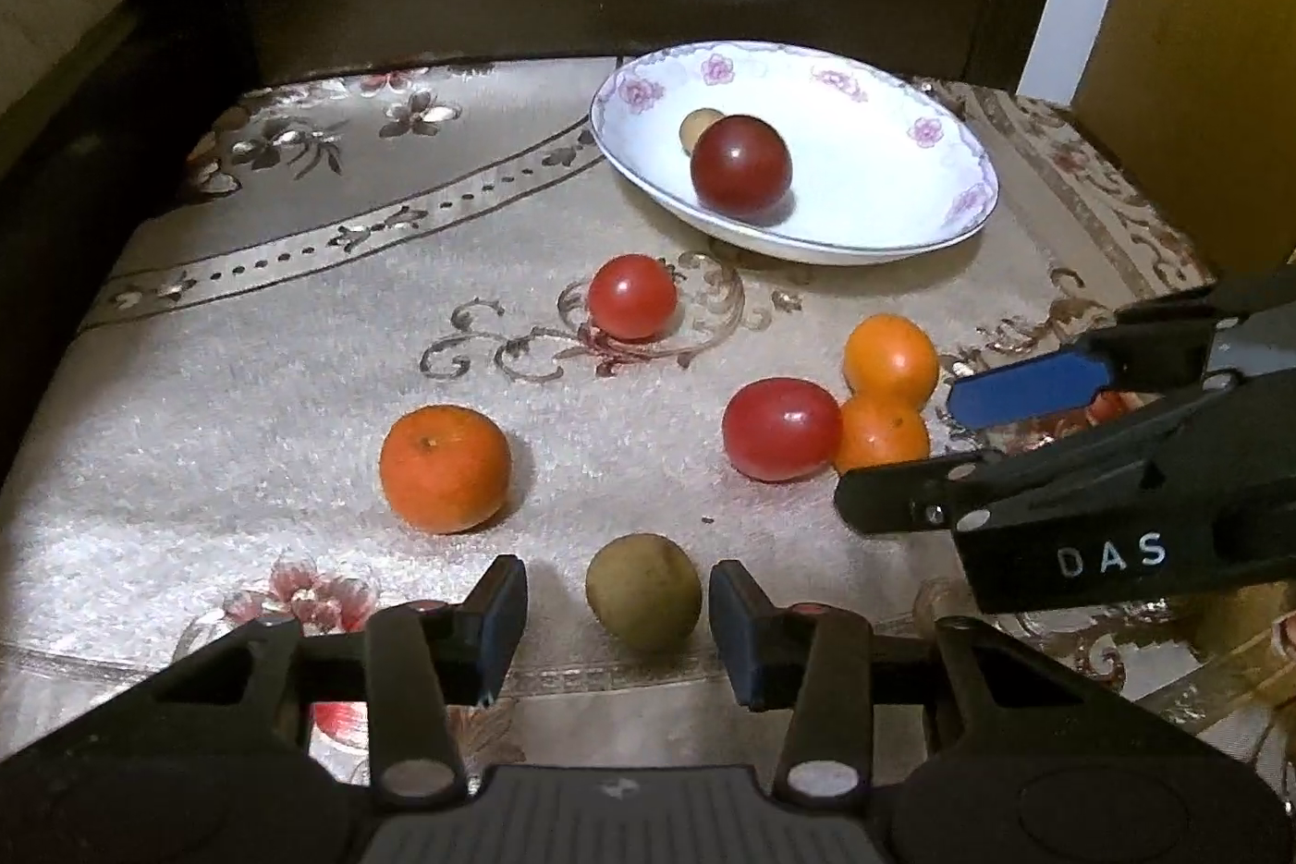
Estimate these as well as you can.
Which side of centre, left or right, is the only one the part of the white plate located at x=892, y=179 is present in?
Right
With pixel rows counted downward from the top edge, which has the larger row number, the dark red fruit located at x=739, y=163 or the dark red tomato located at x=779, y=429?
The dark red tomato
